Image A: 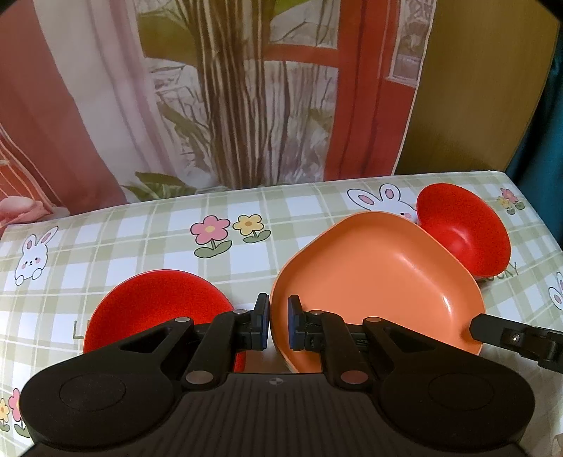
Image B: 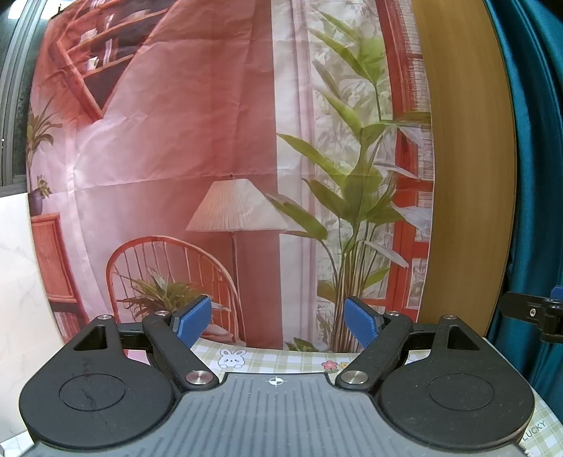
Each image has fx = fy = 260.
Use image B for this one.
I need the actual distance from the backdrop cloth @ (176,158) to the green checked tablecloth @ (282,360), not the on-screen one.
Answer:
55.9 cm.
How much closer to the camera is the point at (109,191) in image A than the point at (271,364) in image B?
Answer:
30.9 cm.
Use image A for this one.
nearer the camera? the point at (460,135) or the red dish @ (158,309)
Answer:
The red dish @ (158,309).
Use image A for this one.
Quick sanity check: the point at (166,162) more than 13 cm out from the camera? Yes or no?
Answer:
Yes.
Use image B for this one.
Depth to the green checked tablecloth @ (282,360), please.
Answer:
62.9 cm.
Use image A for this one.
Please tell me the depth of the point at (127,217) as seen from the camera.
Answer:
27.3 cm.
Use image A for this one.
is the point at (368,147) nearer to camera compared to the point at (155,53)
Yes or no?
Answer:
No.
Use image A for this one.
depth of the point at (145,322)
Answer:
17.3 cm.
